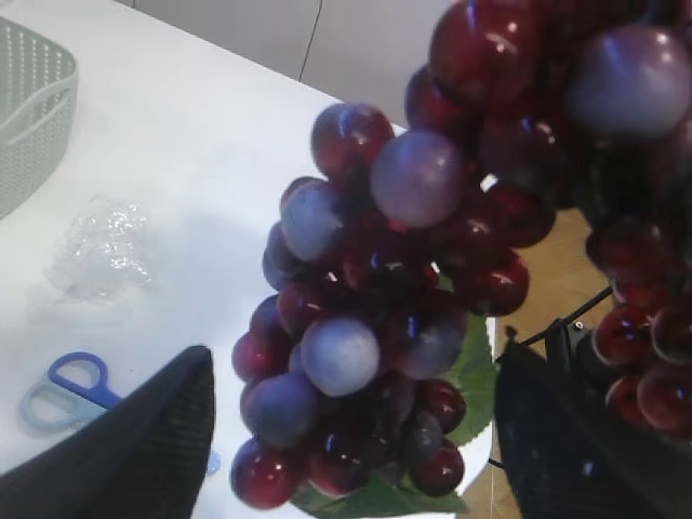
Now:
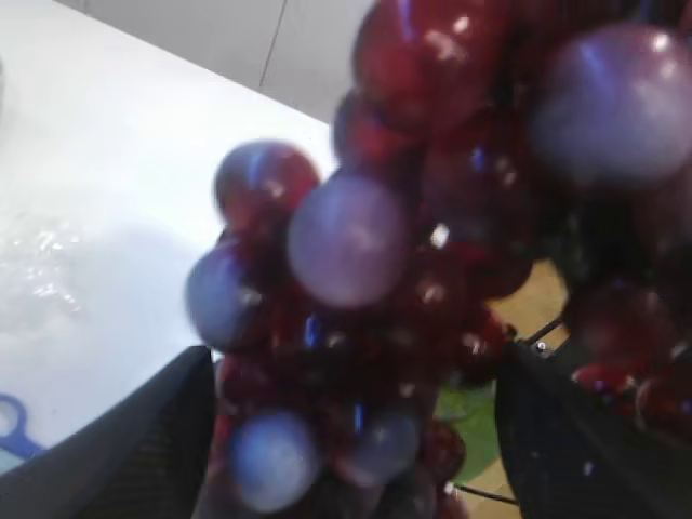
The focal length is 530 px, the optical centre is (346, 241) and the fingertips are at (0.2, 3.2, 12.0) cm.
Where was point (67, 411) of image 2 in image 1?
[142, 369]
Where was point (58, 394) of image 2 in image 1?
[134, 354]
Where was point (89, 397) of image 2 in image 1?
[160, 358]
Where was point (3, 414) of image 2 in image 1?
[87, 371]
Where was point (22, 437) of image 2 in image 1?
[104, 389]
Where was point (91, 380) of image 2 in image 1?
[162, 343]
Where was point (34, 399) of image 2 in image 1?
[113, 358]
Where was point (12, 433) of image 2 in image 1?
[95, 386]
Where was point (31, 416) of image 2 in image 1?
[112, 373]
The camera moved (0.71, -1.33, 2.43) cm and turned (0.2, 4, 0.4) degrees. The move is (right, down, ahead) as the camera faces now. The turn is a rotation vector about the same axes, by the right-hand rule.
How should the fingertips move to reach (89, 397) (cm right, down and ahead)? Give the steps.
Match in image 1: (160, 358)
Lens distortion: small
With the camera's turn undone = (160, 358) rotated by (-0.2, -4, -0.4) degrees = (118, 365)
Shift in y = 365 - 397 = -32 px
Pixels from centre = 365 - 241 = 124 px
Depth = (focal length * move down - pixels from centre * move ahead) / shift = (530 * (-1.33) - 124 * 2.43) / (-32) = (-704.9 - 301.32) / (-32) = -1006.22 / (-32) = 31.4 cm
Right of the camera ≈ -15.1 cm
Down from the camera ≈ 9.1 cm
Offset = (right, down, depth) - fingertips = (-15.1, 9.1, 31.4) - (0.2, 3.2, 12.0) = (-15.3, 5.9, 19.4) cm
Between the fingers? no
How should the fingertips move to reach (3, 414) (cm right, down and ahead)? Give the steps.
Match in image 1: (87, 371)
Lens distortion: small
With the camera's turn undone = (87, 371) rotated by (-0.2, -4, -0.4) degrees = (40, 380)
Shift in x = 40 - 3 = 37 px
Pixels from centre = 40 - 346 = -306 px
Depth = (focal length * move right - pixels from centre * move ahead) / shift = (530 * 0.71 - (-306) * 2.43) / 37 = (376.3 - (-743.58)) / 37 = 1119.88 / 37 = 30.3 cm
Right of the camera ≈ -19.4 cm
Down from the camera ≈ 9.8 cm
Offset = (right, down, depth) - fingertips = (-19.4, 9.8, 30.3) - (0.2, 3.2, 12.0) = (-19.6, 6.6, 18.3) cm
Between the fingers? no
